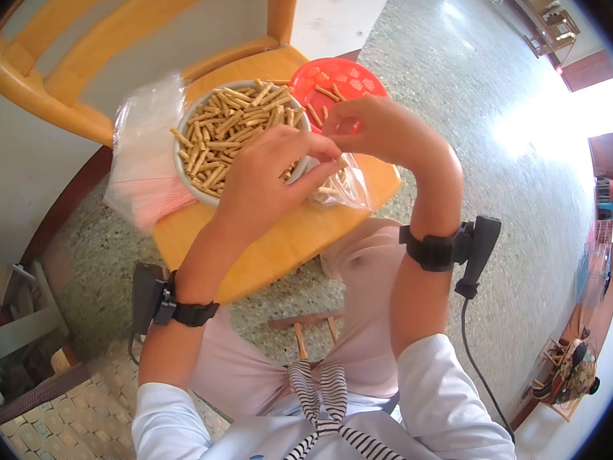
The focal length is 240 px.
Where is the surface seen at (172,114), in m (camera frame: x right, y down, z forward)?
(-0.218, -0.190, 0.308)

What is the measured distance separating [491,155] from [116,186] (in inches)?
57.25

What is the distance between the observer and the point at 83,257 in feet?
2.16

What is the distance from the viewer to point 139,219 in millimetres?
306

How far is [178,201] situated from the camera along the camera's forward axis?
31.7 centimetres

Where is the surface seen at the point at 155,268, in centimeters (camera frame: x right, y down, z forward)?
(-13.9, 3.7, 18.4)

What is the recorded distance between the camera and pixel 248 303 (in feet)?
2.54

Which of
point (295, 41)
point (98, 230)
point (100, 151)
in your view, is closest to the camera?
point (295, 41)

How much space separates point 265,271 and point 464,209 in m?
0.94

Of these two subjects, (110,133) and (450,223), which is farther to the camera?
(110,133)

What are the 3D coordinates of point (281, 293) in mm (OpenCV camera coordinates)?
(-85, 217, 787)

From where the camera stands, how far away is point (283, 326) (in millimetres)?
778

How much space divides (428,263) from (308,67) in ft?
1.09

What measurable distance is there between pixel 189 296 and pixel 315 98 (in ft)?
1.17

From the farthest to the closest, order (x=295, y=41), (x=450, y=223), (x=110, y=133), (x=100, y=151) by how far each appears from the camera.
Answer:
(x=100, y=151), (x=295, y=41), (x=110, y=133), (x=450, y=223)

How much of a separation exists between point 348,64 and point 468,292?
0.38 m

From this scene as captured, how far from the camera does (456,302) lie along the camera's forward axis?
0.88 meters

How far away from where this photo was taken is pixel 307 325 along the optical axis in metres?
0.80

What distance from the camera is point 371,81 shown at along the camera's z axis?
334mm

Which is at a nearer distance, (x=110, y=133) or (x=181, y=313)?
(x=181, y=313)

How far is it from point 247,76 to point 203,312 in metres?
0.39

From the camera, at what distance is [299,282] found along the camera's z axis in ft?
2.59
